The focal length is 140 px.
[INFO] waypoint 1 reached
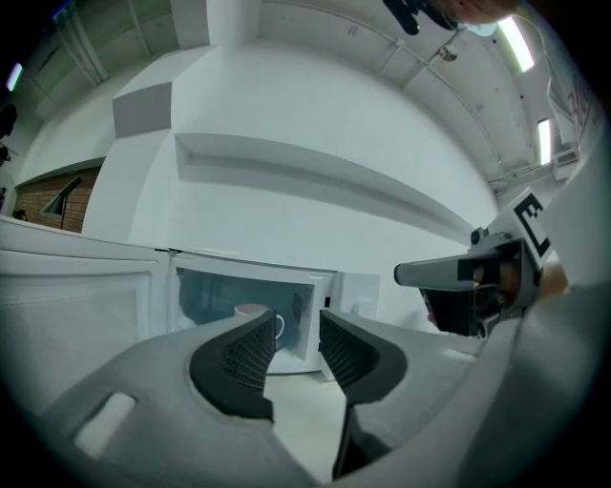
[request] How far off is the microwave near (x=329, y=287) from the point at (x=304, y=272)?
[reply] About 0.066 m
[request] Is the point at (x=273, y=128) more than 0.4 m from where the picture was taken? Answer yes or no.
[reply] Yes
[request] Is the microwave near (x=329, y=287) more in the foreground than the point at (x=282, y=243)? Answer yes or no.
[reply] Yes
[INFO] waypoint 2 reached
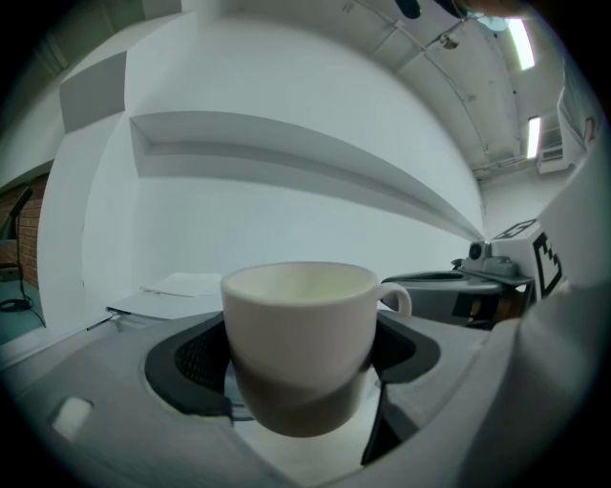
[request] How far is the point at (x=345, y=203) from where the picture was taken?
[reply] About 0.620 m
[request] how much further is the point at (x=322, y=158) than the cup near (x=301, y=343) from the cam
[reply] About 0.511 m
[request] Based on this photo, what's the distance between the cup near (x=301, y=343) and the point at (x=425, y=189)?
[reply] About 1.038 m
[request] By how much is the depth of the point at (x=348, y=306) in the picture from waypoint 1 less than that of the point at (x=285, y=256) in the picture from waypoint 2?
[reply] 0.251 m
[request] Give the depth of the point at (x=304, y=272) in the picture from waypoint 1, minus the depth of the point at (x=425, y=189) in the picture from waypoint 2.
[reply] -0.404 m
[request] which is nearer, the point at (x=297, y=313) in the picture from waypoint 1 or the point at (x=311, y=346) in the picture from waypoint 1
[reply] The point at (x=311, y=346) in the picture from waypoint 1
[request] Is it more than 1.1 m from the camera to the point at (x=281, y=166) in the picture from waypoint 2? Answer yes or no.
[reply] No
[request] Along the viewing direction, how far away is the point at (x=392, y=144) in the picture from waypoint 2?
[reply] About 0.556 m
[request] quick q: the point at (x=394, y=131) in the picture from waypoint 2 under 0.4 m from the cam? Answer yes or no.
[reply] No
